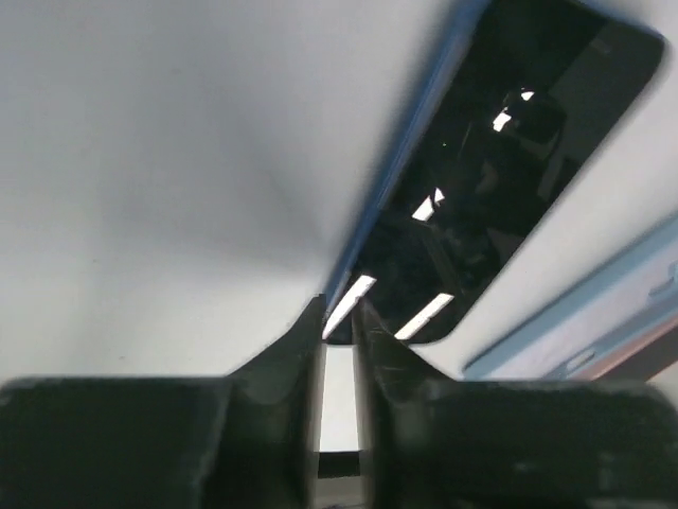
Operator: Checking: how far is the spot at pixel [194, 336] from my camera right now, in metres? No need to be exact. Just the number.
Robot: 0.16
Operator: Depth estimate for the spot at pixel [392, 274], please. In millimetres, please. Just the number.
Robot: 159
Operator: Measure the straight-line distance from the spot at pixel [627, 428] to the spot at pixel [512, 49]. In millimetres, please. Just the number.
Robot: 106
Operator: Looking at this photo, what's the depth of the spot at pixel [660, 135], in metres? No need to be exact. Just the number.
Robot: 0.15
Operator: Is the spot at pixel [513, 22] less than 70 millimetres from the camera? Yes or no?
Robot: No
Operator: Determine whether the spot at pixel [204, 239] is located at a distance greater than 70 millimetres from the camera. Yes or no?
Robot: Yes
